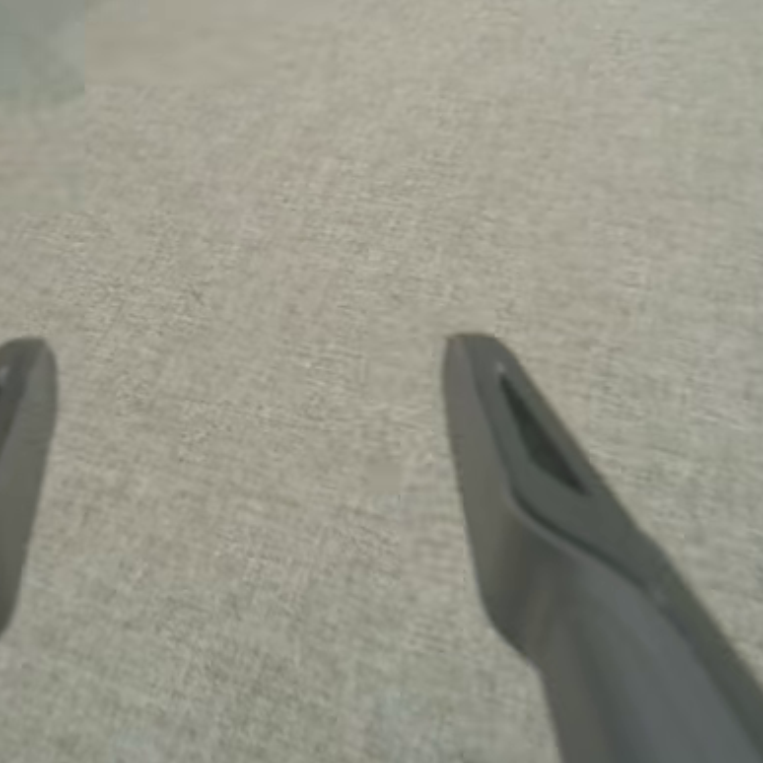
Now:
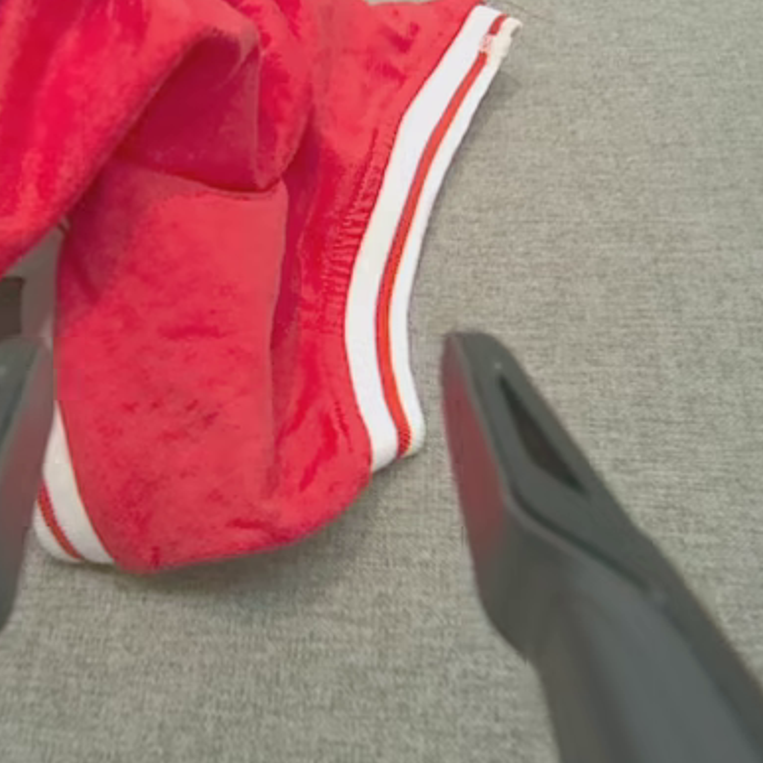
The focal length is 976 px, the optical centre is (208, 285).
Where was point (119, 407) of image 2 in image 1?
hidden
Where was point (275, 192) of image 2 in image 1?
moved
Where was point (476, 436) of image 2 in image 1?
on the gripper
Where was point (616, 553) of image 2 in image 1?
on the gripper
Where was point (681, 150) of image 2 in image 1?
out of view
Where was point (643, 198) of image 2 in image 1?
out of view
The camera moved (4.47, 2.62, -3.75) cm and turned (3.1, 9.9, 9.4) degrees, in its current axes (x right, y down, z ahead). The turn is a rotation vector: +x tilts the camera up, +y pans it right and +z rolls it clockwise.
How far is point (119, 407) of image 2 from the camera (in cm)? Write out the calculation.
In image 1: hidden, so can't triangulate
Depth by eye ≈ 18.7 cm
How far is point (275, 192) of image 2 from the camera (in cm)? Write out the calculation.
In image 1: it moved, so can't triangulate
Depth by eye ≈ 21.1 cm
